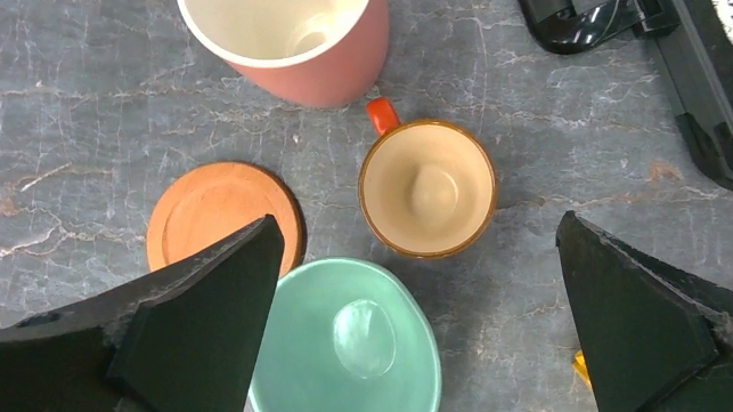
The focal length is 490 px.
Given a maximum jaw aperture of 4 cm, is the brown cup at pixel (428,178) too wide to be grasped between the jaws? yes
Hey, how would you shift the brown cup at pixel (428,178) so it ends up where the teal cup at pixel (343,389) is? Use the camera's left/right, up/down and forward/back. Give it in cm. left by 4.5 cm / down by 11.1 cm / back by 2.2 cm
